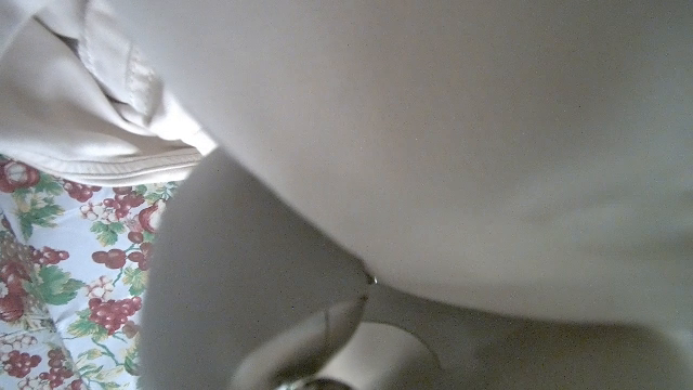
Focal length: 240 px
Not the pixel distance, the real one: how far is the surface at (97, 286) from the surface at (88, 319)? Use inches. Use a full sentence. The segment joining the surface at (97, 286) and the surface at (88, 319) has a length of 2.6 inches.
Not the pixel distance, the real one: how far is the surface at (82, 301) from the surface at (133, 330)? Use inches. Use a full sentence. The segment joining the surface at (82, 301) and the surface at (133, 330) has a length of 4.3 inches.
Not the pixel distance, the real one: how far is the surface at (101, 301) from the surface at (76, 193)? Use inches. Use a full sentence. The segment joining the surface at (101, 301) and the surface at (76, 193) has a length of 8.3 inches.
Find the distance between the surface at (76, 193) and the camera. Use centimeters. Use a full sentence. The depth of the surface at (76, 193) is 45.6 centimeters.
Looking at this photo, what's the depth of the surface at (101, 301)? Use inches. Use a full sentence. Seen from the camera, the surface at (101, 301) lies at a depth of 19.9 inches.
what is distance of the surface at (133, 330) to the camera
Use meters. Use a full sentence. Relative to the camera, the surface at (133, 330) sits at a depth of 0.531 meters.
